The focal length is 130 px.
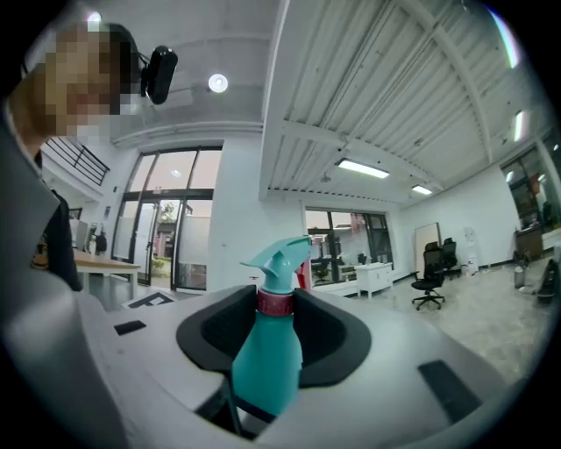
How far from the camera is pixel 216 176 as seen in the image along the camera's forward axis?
133.58 inches

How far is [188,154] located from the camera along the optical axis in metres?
3.38

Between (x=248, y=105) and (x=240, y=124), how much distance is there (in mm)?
517

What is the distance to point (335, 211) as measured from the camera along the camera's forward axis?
3920mm

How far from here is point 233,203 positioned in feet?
10.25

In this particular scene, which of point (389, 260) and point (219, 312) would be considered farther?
point (389, 260)

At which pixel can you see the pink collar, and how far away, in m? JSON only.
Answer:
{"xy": [274, 302], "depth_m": 0.093}

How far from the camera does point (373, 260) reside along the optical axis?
362.0 centimetres

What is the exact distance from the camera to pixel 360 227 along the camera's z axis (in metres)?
3.94

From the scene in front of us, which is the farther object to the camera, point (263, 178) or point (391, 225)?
point (391, 225)

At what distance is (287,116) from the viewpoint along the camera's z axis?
155.3cm

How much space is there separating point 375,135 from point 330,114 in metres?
0.91

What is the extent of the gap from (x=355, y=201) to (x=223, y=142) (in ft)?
14.33

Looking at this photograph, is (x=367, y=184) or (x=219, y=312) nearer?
(x=219, y=312)

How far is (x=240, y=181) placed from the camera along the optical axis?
10.571 ft

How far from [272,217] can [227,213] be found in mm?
1094

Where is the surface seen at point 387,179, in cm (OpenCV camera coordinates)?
(281.2, -108.7, 273.6)

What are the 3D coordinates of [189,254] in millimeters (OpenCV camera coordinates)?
(-2243, 849, 2993)
